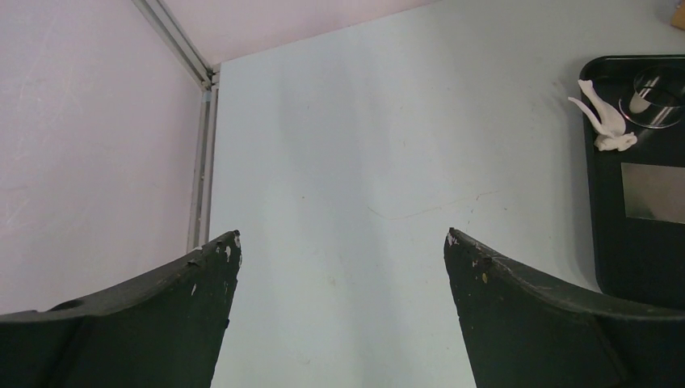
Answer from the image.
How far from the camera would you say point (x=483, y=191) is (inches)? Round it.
Its depth is about 17 in.

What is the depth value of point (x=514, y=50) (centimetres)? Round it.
The camera is 53 cm from point (x=514, y=50).

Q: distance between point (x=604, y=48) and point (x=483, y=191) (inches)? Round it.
12 in or so.

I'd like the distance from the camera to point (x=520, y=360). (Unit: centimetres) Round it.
9 cm, roughly.

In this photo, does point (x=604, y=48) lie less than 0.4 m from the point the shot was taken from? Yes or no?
No.

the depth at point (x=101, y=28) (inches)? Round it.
Close to 18 in.

